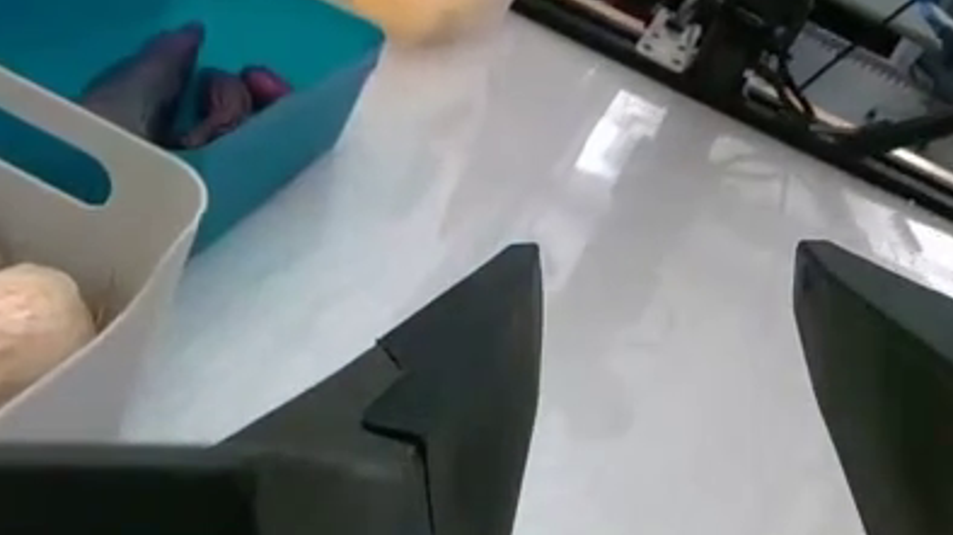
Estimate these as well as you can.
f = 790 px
**The small purple vegetable at 223,88 on the left side of the tool?**
Yes

**How far must I push the gripper forward so the fingertips line up with the small purple vegetable at 223,88 (millimeters)? Digits only.**
289

